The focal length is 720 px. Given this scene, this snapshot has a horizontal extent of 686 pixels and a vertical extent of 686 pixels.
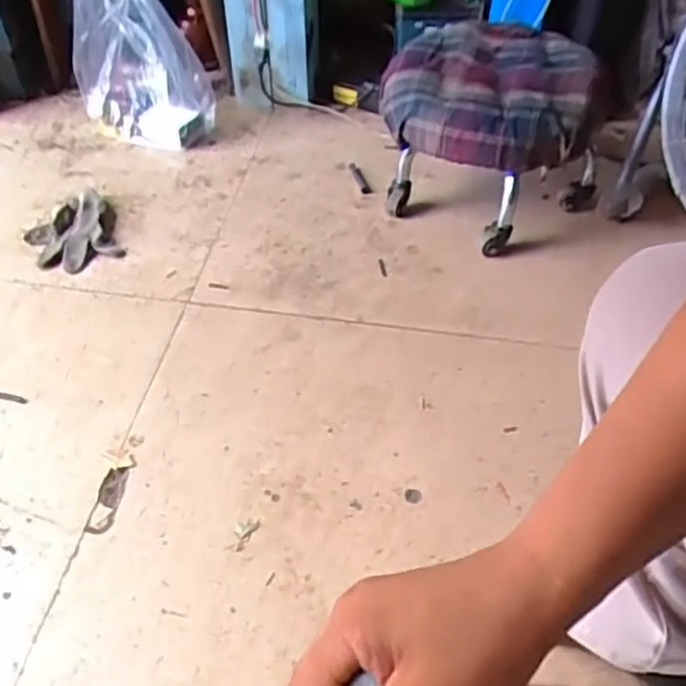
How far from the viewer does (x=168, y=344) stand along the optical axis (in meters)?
1.000

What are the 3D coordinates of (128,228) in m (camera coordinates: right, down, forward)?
(-0.357, -0.191, 1.196)

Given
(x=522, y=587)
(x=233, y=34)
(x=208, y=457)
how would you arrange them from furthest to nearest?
(x=233, y=34), (x=208, y=457), (x=522, y=587)

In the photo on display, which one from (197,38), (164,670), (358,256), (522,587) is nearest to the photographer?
(522,587)

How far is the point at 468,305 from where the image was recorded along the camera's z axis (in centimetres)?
106.4

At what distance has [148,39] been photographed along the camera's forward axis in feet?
4.155

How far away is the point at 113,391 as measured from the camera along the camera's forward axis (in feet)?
3.103

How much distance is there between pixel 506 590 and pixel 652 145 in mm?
1124

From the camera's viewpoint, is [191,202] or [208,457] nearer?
[208,457]

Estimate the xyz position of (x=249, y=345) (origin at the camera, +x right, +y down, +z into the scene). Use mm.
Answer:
(-132, 3, 1012)

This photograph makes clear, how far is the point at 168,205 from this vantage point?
4.065 ft

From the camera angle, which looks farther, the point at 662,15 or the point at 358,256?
the point at 662,15

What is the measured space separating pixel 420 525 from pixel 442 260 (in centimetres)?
46.5

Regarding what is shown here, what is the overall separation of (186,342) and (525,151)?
55.1 cm

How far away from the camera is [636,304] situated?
460 millimetres

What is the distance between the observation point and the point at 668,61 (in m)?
1.048

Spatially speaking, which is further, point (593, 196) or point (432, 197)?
point (432, 197)

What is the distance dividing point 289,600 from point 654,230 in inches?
34.58

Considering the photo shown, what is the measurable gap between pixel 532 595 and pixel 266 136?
4.032 ft

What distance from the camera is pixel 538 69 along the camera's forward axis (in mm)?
1133

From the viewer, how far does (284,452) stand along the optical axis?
882mm

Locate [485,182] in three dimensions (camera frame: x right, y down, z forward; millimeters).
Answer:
(259, -292, 1305)

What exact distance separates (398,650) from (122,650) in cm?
53.8
